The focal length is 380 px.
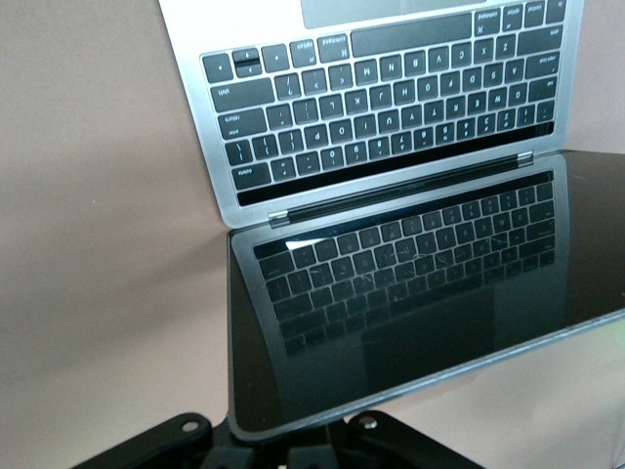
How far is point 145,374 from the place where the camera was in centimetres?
32.6

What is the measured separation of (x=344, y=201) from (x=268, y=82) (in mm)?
105

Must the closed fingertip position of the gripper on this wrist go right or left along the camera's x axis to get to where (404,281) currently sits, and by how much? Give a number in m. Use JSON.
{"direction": "right", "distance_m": 0.053}

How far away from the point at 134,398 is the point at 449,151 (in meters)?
0.344

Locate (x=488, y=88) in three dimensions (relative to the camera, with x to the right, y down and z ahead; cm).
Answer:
(13.6, -11.8, 29.5)

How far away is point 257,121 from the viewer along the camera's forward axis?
0.261 meters

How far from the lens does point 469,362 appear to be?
0.126 m

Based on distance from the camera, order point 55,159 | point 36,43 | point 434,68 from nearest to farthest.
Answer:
point 36,43, point 55,159, point 434,68

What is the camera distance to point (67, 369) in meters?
0.306

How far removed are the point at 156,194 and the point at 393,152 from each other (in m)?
0.179

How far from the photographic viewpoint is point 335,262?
0.213 metres

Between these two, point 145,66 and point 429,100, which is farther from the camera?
point 429,100

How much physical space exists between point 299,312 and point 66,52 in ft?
0.685

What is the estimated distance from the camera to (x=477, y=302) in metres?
0.156

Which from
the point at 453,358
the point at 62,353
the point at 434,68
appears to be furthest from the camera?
the point at 62,353

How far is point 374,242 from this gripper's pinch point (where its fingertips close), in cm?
9.9

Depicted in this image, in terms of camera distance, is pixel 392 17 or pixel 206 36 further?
pixel 392 17

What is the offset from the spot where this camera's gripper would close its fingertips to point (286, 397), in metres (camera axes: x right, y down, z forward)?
(0.001, -0.010, -0.039)

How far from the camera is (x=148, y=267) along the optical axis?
0.947 feet

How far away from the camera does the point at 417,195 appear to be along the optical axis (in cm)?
28.8

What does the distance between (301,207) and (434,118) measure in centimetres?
12.4

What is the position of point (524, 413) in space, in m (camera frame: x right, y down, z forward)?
(0.276, 0.231, 0.494)

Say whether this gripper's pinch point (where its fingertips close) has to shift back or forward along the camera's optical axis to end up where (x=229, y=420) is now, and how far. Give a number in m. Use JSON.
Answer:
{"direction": "back", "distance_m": 0.052}

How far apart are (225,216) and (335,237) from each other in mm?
90

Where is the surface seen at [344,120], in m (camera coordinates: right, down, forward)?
(0.021, -0.086, 0.276)

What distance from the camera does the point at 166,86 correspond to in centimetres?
24.4

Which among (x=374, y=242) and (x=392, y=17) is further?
(x=392, y=17)
